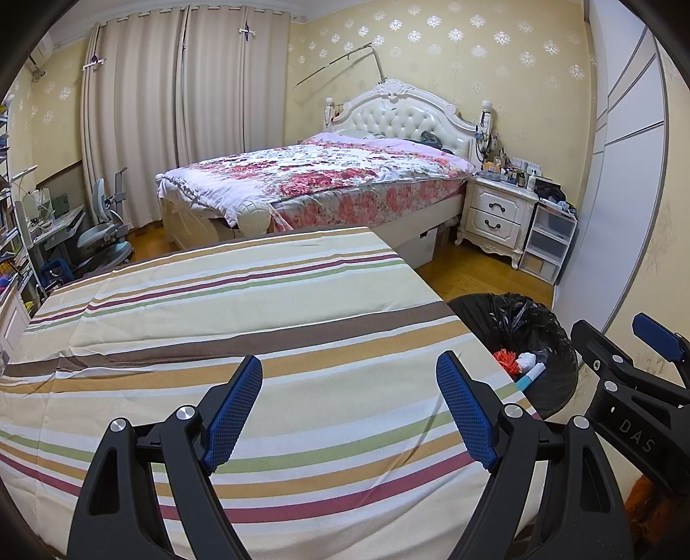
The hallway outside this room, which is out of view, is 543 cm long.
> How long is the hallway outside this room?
543 cm
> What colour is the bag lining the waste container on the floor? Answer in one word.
Black
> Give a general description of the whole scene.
This is a bedroom seen through a wide-angle lens, with a bed that has an ornate tufted headboard and floral bedding. A surface covered with a striped cloth fills the foreground, and a desk with an office chair stands off to the left. Long curtains hang along the back, and a nightstand crowded with small items sits beside the bed.
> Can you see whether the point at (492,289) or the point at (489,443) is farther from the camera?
point at (492,289)
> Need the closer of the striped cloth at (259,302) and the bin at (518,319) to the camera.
striped cloth
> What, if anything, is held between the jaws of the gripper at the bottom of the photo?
The gripper's jaws are open and holding nothing.
